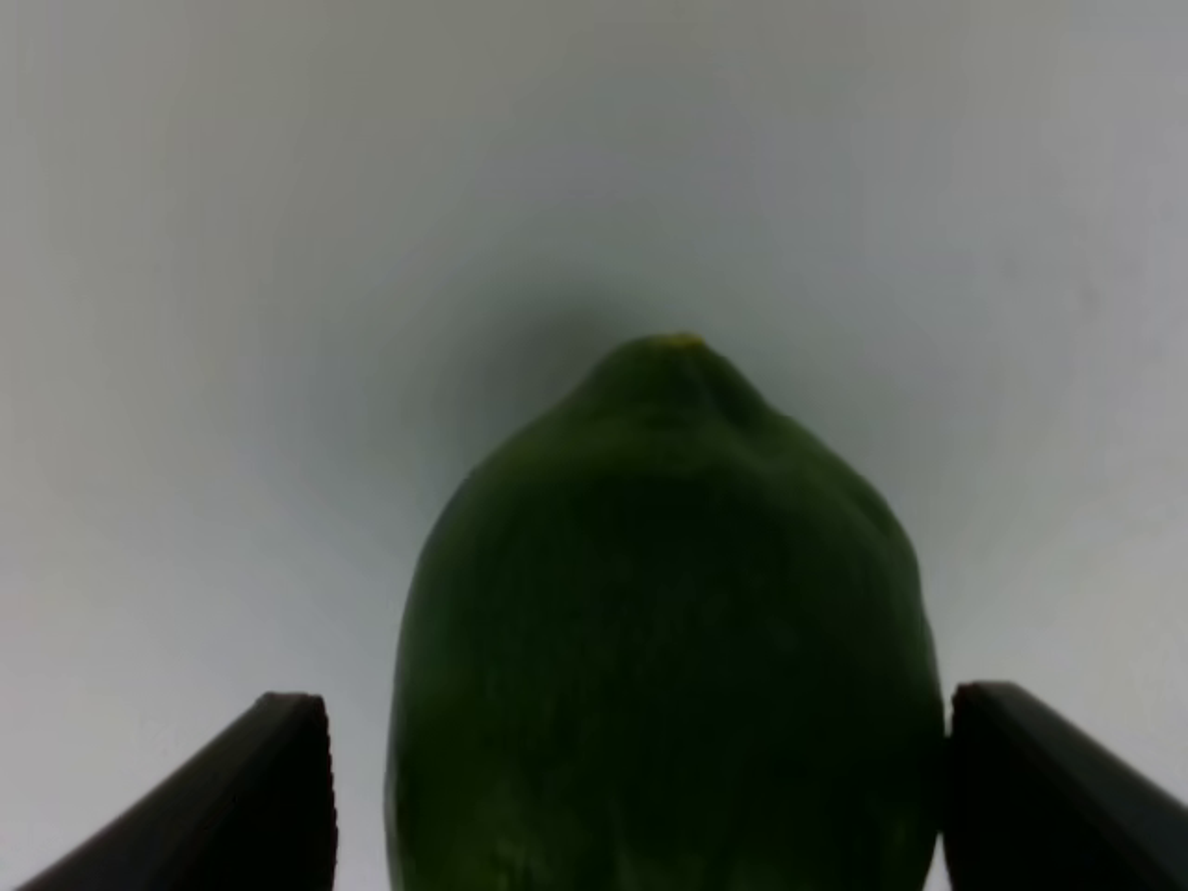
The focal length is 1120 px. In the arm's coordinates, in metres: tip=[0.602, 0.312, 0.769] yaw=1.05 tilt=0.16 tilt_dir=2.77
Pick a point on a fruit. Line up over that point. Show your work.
Fruit: at (667, 650)
Going straight down, the gripper lands at: (633, 622)
Gap right in the picture ~ 0.002 m
Gap up in the picture ~ 0.020 m (as if seen from straight overhead; perspective puts the point's pixel below the landing spot)
Picture right, in the arm's axes = (cos(yaw), sin(yaw)) = (cos(1.05), sin(1.05)) = (0.498, 0.867)
Picture up, in the arm's axes = (-sin(yaw), cos(yaw)) = (-0.867, 0.498)
Move = gap right * picture right + gap up * picture up = 0.002 * (0.498, 0.867) + 0.020 * (-0.867, 0.498) = (-0.016, 0.012) m
Goal = tip + move = (0.602, 0.312) + (-0.016, 0.012) = (0.586, 0.324) m
Length of the move = sqrt((-0.016)**2 + 0.012**2) = 0.02000 m
Lined up before moving (within 0.02 m)? 0.02000 >= 0.02, so no
